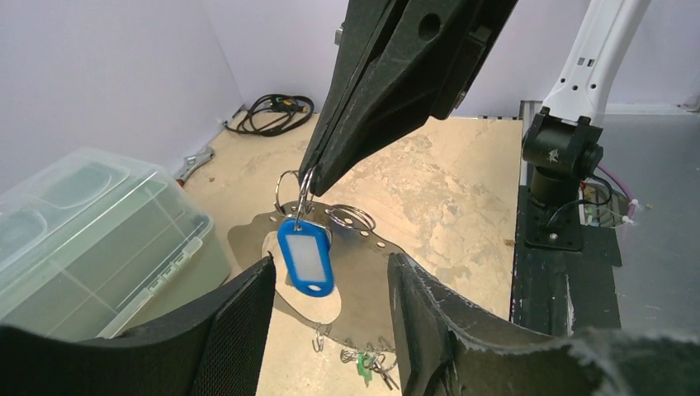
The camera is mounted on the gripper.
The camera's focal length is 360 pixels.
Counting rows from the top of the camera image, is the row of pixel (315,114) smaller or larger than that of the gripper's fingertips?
smaller
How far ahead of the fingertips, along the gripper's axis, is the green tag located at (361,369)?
~0.05 m
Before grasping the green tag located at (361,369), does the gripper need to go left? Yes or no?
no
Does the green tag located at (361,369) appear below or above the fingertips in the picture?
below
